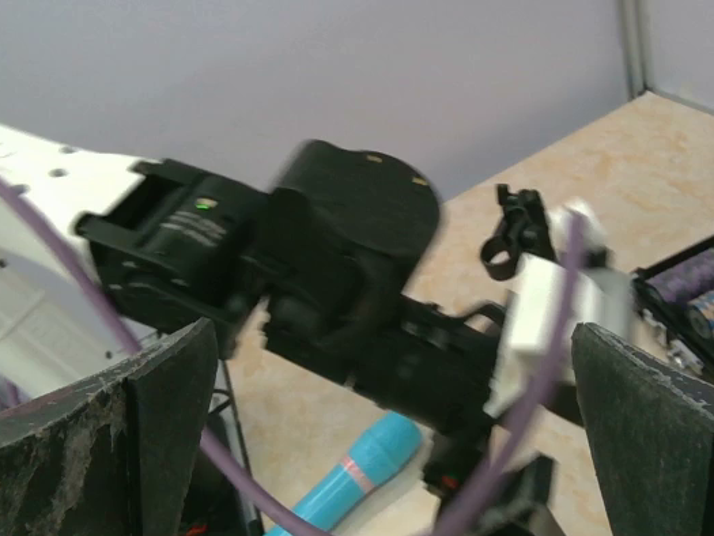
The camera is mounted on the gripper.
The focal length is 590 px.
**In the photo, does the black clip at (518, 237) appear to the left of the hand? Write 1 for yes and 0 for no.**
0

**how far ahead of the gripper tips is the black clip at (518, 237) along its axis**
about 20.2 cm

